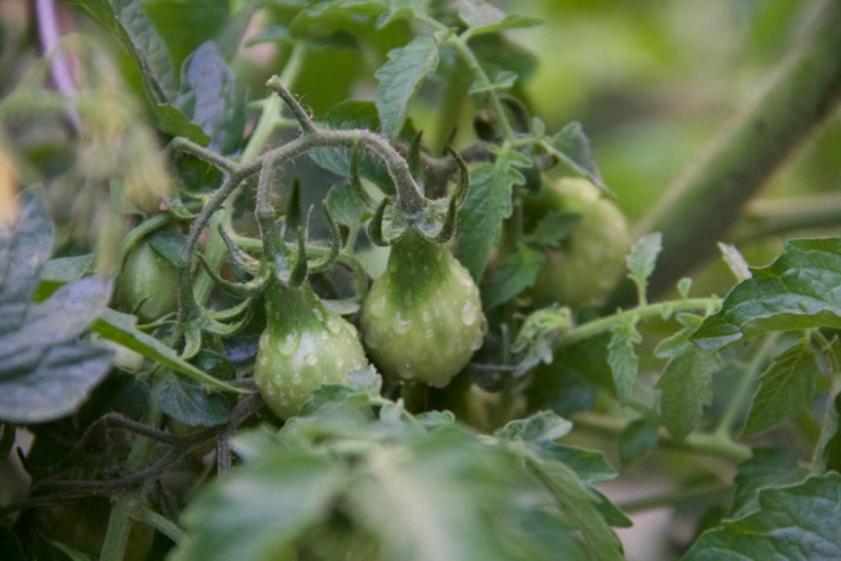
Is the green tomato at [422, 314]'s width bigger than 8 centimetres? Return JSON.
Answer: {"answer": false}
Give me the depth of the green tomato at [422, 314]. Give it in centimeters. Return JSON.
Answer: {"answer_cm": 42.4}
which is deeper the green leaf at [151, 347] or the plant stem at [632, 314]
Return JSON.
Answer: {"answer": "plant stem"}
